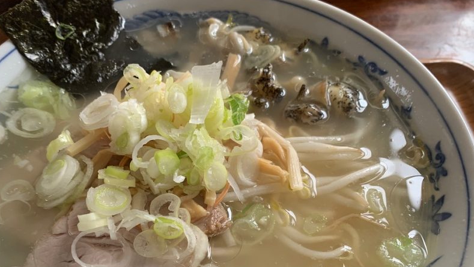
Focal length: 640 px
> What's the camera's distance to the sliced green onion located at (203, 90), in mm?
226
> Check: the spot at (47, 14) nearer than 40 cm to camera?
Yes.
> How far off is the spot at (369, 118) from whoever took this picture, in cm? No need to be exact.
28
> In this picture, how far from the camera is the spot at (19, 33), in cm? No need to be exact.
27
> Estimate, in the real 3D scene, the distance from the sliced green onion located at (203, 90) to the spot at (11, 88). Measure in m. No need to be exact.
0.09
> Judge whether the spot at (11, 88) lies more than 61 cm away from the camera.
No.
